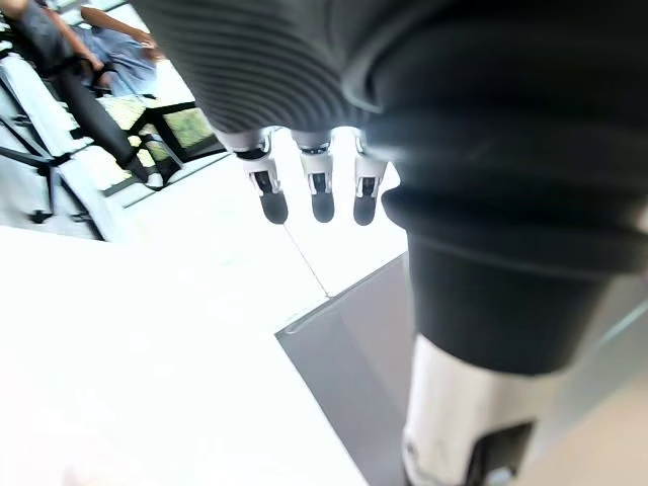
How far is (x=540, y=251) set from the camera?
6.1cm

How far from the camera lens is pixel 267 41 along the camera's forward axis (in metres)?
0.071

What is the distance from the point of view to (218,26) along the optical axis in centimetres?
7.0

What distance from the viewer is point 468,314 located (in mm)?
74

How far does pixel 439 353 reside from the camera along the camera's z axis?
0.264ft

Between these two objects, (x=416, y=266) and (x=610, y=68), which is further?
(x=416, y=266)

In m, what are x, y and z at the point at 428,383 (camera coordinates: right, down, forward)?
(0.027, 0.037, 0.086)

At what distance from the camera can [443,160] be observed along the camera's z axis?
0.206ft

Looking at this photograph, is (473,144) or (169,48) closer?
(473,144)

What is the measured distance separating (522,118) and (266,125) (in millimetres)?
72

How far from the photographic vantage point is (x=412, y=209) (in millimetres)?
71

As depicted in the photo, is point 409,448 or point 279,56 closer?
point 279,56

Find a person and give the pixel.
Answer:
(116, 56)

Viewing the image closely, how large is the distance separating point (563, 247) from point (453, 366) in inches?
1.50

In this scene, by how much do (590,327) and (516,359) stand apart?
0.057ft

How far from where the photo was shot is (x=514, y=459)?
0.272ft

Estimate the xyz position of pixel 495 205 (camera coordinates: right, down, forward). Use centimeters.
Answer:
(3.4, -1.0, 6.4)
